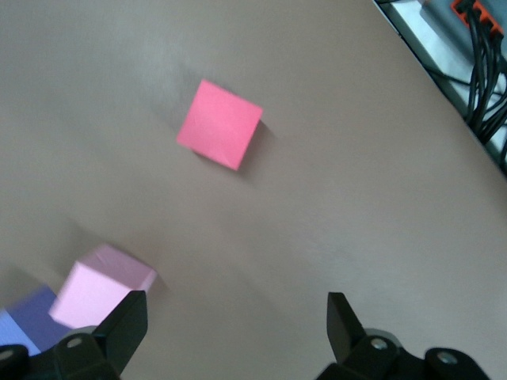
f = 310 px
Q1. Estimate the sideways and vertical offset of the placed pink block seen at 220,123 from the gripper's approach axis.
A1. left 0.021 m and up 0.114 m

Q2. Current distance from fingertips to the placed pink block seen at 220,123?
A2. approx. 0.164 m

